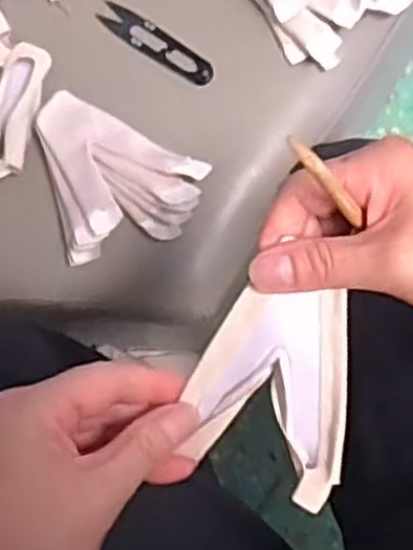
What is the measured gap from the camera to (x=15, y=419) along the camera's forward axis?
296mm

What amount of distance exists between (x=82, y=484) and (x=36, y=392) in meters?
0.039

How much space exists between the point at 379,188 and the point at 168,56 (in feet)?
1.076

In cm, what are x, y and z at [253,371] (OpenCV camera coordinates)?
(2.0, 4.1, 33.7)

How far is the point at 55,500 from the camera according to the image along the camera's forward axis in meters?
0.294

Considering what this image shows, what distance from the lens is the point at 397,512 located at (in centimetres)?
51.8

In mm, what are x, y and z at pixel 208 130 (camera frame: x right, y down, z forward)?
(2, -108, 585)

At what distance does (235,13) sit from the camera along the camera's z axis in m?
0.590

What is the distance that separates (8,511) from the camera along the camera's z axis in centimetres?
28.7

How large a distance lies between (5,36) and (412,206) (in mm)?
402

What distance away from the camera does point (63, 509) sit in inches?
11.58

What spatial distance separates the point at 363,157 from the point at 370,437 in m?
0.278

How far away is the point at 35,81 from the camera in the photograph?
22.42 inches

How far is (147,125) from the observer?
0.582 metres

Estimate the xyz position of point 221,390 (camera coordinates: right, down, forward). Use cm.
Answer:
(0.7, 5.0, 34.1)

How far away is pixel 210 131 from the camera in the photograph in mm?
585

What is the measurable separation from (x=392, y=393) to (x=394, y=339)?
1.42 inches
